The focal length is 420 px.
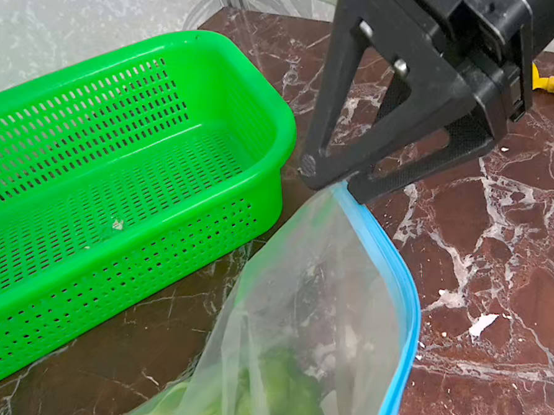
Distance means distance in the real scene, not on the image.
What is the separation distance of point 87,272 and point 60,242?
0.579 ft

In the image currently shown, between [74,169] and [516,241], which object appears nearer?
[516,241]

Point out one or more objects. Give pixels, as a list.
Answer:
- blue zip strip (399, 309)
- clear zip-top bag (287, 285)

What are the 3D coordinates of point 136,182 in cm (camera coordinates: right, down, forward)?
(-14.5, -2.4, 52.1)

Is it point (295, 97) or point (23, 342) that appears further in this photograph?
point (295, 97)

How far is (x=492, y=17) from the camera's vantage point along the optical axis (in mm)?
131

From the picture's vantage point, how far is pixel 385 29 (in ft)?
0.510

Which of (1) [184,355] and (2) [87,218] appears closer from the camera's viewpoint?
(1) [184,355]

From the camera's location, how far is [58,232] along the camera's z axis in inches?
19.52

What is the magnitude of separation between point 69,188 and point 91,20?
0.251m

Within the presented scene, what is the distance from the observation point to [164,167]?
527mm

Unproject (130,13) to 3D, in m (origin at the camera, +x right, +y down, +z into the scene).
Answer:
(-0.198, -0.262, 0.707)

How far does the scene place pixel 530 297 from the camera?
30.1 centimetres

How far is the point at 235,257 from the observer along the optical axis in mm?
418

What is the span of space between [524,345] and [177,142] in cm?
43.7

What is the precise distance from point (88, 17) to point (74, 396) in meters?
0.483

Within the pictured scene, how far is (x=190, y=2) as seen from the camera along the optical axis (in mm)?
782

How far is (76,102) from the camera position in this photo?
516 mm
